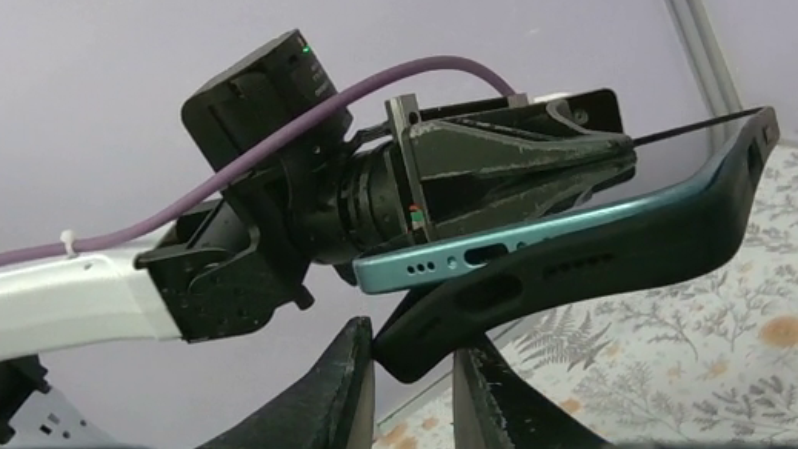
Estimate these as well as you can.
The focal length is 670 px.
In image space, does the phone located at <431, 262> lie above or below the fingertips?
Above.

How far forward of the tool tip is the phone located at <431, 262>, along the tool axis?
Approx. 0.6 cm.

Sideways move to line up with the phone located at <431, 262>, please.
Right 0.4 cm.

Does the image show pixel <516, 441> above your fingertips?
No.

